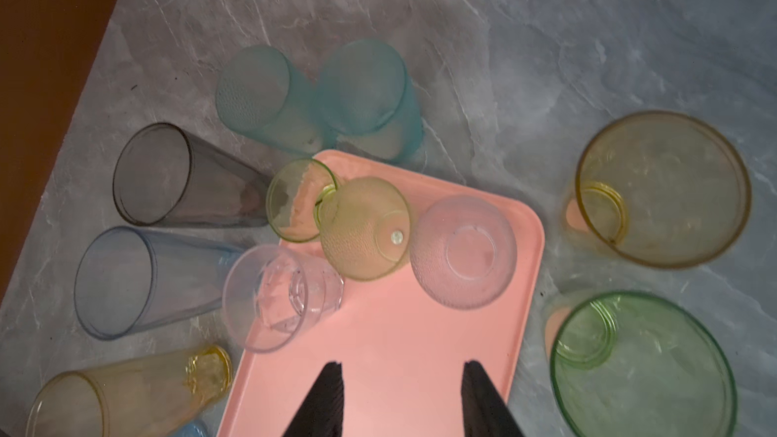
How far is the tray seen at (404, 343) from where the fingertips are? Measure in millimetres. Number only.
256
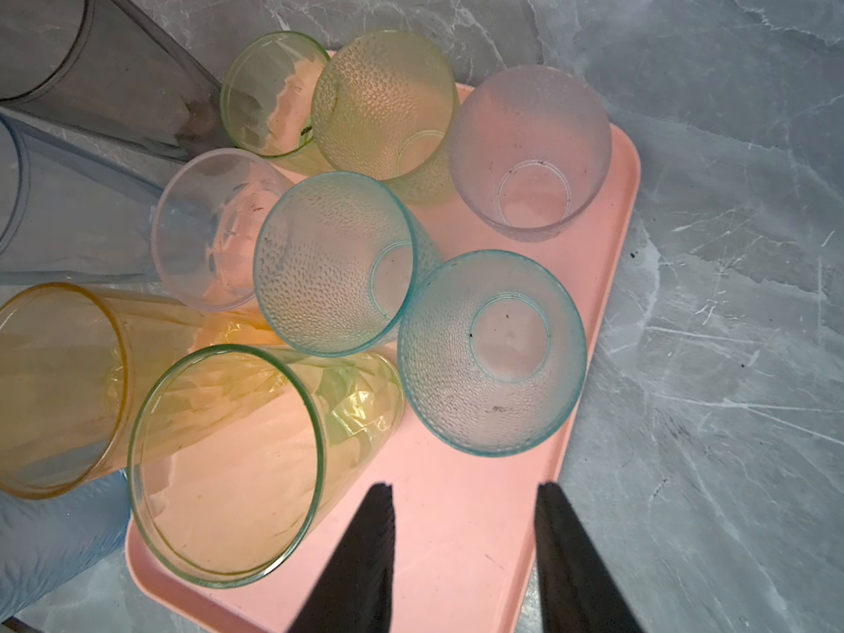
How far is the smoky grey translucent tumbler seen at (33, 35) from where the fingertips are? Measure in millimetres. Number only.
344
